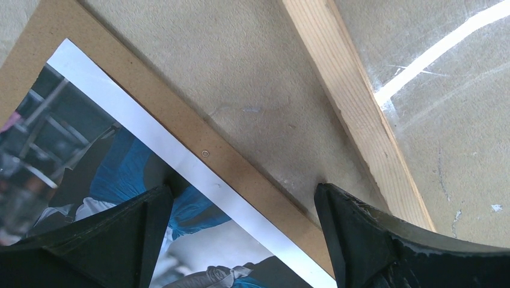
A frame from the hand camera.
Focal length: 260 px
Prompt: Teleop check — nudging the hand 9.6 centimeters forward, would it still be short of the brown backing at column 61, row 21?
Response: no

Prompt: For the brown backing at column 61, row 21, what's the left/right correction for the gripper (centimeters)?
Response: The side offset from the fingertips to the brown backing at column 61, row 21 works out to 8 centimeters left.

